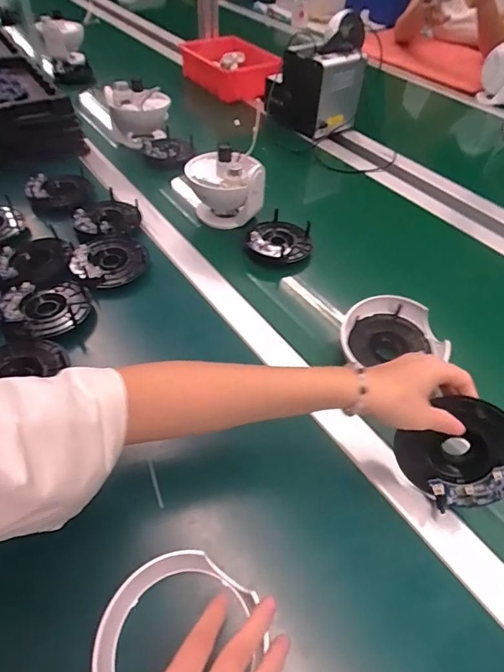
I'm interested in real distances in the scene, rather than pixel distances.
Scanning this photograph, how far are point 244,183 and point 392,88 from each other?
104.3 centimetres

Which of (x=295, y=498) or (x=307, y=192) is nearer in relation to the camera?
(x=295, y=498)

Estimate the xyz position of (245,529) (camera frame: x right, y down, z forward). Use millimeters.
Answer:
(-6, 174, 379)

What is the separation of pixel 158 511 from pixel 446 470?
10.35 inches

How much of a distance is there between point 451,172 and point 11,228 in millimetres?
1084

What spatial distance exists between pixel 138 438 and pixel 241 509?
4.72 inches

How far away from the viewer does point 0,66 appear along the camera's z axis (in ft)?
2.91

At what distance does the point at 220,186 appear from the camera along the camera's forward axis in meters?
0.62

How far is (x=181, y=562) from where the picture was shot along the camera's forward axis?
34.6 centimetres

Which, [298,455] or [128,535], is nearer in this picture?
[128,535]

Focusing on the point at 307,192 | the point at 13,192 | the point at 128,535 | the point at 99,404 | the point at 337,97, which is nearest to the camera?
the point at 99,404

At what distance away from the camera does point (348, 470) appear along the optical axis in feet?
1.32

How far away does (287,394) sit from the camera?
340mm

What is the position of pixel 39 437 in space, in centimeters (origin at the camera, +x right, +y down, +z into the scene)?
(-12.7, 6.0, 25.2)

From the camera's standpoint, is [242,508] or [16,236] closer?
[242,508]

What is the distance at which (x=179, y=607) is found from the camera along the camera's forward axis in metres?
0.34

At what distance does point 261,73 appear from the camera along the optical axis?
111.7 cm

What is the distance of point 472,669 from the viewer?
1.013 ft

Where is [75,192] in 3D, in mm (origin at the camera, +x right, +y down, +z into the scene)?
(-293, -239, 701)

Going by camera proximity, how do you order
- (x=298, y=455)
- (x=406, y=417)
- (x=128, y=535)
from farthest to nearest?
(x=298, y=455) → (x=128, y=535) → (x=406, y=417)

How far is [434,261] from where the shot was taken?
79.9cm

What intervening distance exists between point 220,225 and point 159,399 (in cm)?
42.5

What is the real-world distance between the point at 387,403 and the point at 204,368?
14.6cm
